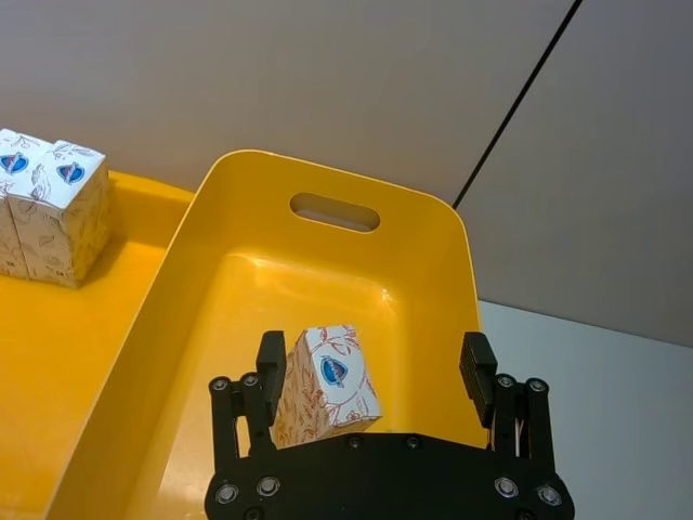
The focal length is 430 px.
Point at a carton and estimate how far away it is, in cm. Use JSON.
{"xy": [59, 203], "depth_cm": 27.4}
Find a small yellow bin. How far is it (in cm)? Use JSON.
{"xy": [251, 265], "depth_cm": 40.5}
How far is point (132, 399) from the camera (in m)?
0.24
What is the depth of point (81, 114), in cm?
32.5
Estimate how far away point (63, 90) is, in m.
0.31
